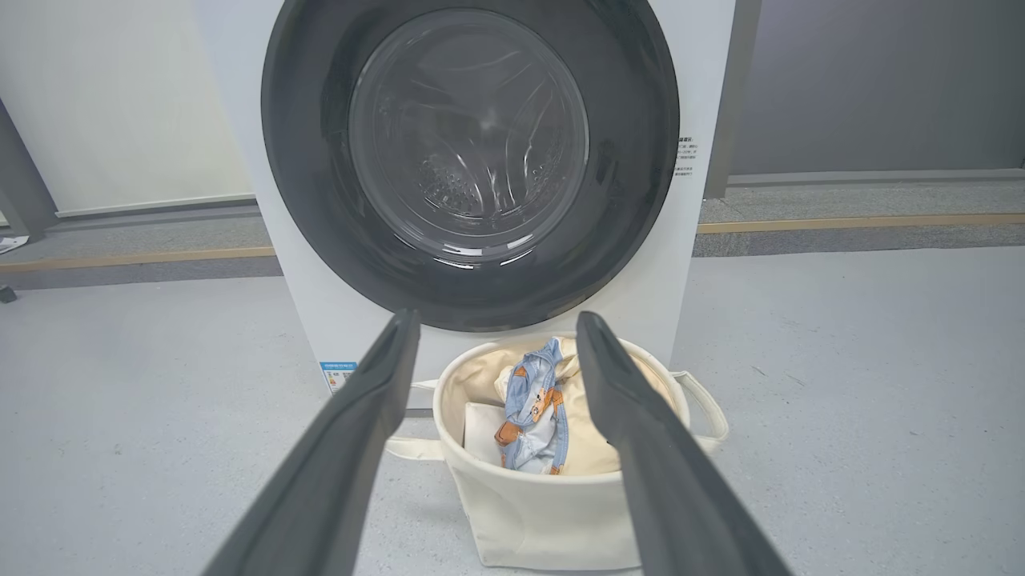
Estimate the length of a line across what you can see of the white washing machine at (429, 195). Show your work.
True size ≈ 59.9 cm
Edges: (256, 195), (701, 195)
Apparent size = 701 - 256 = 445 px
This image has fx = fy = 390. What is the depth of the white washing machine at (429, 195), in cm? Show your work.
Depth = focal length · true size / apparent size = 390 · 59.9 / 445 = 52.5 cm
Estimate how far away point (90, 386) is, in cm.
91.7
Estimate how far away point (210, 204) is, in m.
1.51
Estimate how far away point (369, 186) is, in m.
0.54
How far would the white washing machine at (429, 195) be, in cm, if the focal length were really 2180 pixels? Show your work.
Depth = focal length · true size / apparent size = 2180 · 59.9 / 445 = 293.4 cm
